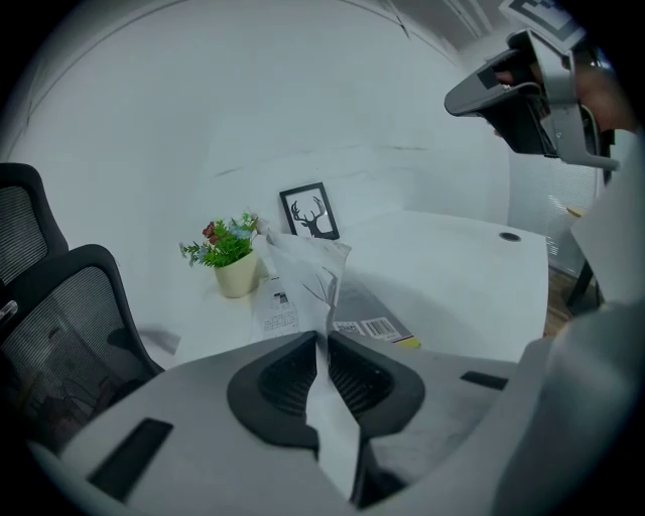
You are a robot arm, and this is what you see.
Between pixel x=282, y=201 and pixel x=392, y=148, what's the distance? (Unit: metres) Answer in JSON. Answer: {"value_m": 0.563}
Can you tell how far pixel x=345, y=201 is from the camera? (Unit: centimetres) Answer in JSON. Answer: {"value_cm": 57.0}
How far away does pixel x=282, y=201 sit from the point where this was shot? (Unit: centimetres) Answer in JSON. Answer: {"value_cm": 47.2}
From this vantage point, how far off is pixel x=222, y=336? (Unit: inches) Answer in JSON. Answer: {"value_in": 8.6}
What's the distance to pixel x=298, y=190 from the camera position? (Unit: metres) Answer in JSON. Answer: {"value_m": 0.482}
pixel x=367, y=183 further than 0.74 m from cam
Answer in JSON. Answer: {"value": false}
